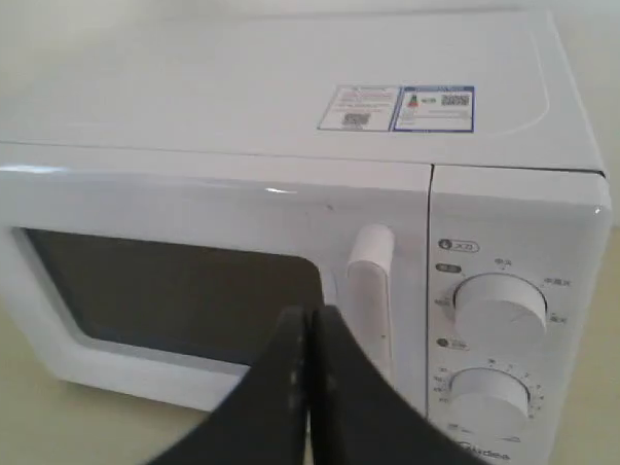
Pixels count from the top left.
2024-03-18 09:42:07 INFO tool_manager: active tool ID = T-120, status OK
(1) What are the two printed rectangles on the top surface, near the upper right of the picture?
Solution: Stickers with QR codes
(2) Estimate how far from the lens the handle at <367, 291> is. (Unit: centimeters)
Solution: 25.7 cm
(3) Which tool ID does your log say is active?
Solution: T-120
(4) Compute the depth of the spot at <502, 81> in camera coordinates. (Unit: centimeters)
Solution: 33.7 cm
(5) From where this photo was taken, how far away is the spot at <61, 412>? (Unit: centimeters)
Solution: 48.5 cm
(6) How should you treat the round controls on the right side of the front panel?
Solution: Grip a knob gently around its rim and turn it slowly, without pulling on it.
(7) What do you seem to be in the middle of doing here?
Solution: I seem to be reaching toward the front of a white microwave, perhaps to open its door or use its controls.
